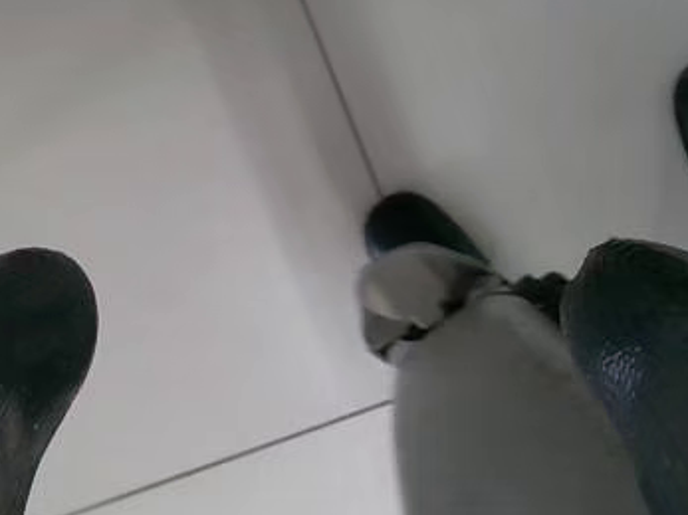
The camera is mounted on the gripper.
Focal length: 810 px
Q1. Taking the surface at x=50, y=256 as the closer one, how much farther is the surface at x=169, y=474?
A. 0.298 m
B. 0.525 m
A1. B.

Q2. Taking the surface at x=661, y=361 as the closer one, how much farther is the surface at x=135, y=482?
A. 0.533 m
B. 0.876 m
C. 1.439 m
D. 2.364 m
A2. A.

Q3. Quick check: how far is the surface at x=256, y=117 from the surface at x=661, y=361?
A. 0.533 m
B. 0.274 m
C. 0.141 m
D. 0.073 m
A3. A.

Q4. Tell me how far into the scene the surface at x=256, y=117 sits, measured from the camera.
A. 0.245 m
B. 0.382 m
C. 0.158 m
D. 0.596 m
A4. D.

